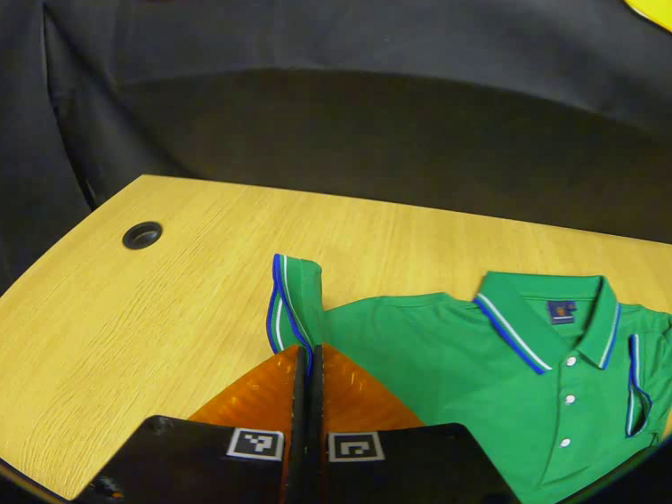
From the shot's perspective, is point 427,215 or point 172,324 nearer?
point 172,324

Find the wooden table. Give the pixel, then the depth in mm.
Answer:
(122, 324), 214 mm

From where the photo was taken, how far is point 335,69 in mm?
232

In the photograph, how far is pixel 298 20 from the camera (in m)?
0.194

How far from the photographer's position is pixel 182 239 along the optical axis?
0.310m

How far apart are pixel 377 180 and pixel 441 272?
0.149 meters

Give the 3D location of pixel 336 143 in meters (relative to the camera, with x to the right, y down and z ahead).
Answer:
(0.002, -0.143, 0.311)

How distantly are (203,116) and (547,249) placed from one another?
493mm

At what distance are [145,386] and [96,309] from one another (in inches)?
4.83

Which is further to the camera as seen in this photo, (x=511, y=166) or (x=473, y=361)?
(x=511, y=166)

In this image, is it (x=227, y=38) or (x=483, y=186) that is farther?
(x=483, y=186)

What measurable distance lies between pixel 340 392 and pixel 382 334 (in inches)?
5.05

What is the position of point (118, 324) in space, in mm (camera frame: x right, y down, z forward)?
(-211, 87, 213)

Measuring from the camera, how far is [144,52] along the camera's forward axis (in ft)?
0.732

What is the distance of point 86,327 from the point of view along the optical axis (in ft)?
0.661

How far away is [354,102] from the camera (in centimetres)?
26.4

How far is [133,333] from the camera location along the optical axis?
20.9 centimetres

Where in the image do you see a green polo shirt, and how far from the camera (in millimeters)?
[504,369], 164 millimeters

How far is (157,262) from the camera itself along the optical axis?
0.279 meters
